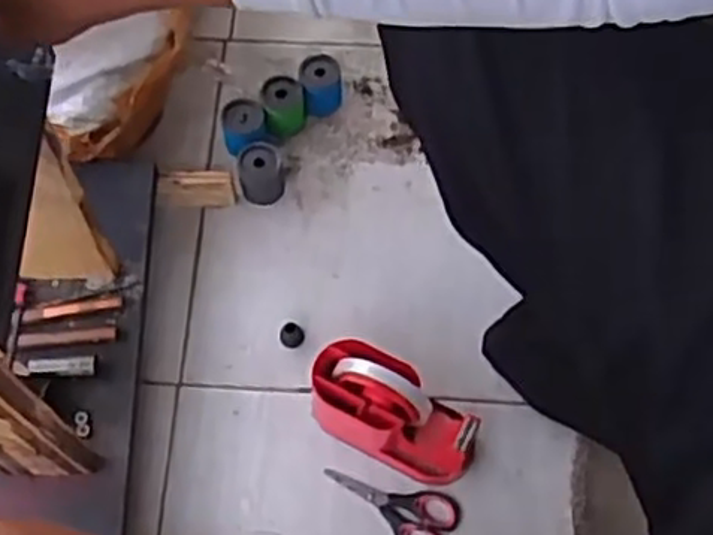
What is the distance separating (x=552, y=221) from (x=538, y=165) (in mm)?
42

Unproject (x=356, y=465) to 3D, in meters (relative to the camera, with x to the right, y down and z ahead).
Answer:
(0.000, 0.176, 0.845)

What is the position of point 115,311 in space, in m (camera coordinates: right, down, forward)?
(-0.216, 0.040, 0.841)

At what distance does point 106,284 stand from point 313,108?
0.29m

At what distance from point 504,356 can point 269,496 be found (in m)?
0.25

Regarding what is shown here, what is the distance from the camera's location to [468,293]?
36.78 inches

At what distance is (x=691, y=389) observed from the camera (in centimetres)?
55.5

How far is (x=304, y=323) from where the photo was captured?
90.5 cm

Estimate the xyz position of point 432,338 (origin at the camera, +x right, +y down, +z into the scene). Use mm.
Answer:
(72, 68, 909)

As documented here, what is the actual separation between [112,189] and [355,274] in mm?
248

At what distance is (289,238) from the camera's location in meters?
0.94

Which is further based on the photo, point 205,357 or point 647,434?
point 205,357

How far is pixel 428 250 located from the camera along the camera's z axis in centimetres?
95.5

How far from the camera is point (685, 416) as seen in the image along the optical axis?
0.56m

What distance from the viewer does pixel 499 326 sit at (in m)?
0.89

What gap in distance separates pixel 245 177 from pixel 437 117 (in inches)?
13.24

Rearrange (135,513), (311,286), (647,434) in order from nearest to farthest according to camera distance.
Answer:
(647,434)
(135,513)
(311,286)

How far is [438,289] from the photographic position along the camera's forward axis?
0.94 m

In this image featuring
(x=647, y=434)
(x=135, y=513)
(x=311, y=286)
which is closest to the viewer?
(x=647, y=434)

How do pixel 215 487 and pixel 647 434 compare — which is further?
pixel 215 487

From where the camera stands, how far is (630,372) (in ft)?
1.97

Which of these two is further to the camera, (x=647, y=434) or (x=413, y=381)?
(x=413, y=381)

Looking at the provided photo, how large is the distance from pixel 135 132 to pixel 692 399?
58.4cm
